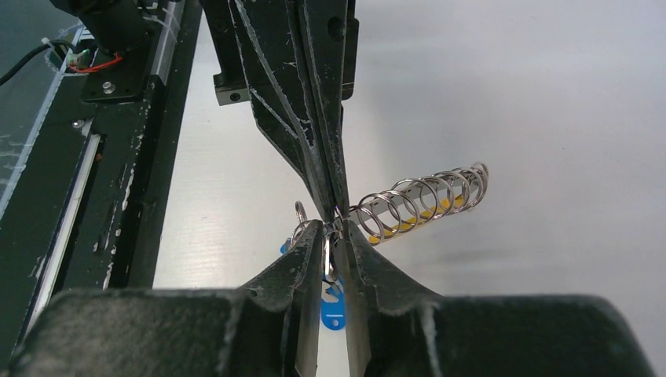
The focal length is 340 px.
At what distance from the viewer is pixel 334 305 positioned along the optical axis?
28.2cm

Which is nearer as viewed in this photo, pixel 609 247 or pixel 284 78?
pixel 284 78

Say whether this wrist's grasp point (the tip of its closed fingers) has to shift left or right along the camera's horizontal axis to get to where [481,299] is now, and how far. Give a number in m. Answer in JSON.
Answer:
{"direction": "right", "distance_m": 0.016}

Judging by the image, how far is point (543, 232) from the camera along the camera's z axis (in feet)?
1.014

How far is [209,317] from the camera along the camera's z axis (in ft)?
0.106

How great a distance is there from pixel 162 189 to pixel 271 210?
0.400 feet

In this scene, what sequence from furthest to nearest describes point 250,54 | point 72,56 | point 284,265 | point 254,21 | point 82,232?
point 72,56 → point 82,232 → point 250,54 → point 254,21 → point 284,265

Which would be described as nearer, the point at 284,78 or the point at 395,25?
the point at 284,78

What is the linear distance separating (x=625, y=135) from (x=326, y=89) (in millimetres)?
378

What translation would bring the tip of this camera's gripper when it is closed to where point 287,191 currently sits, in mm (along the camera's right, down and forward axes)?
(-46, -15, 188)

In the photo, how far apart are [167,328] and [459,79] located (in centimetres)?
42.6

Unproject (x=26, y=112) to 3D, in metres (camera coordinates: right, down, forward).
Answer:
(-0.362, -0.089, 0.390)

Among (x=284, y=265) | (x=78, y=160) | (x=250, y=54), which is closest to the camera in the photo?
(x=284, y=265)

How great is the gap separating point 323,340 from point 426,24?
40.3 cm

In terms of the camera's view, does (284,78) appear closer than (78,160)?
Yes

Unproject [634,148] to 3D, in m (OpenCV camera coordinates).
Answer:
(0.310, -0.042, 0.347)

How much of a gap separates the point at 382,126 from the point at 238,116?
162 millimetres

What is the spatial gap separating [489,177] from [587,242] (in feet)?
0.334

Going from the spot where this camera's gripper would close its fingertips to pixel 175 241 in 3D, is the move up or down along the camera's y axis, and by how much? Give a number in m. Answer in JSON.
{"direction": "down", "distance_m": 0.032}

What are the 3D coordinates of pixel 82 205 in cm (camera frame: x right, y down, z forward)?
(-25.4, 1.7, 33.4)

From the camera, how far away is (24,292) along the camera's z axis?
29.3cm

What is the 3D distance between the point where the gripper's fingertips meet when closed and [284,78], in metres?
0.066

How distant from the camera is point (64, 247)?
0.314 meters

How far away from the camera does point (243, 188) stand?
0.339m

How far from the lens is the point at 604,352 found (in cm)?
3.1

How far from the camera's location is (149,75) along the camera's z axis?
1.339 ft

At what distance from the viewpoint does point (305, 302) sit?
0.224 ft
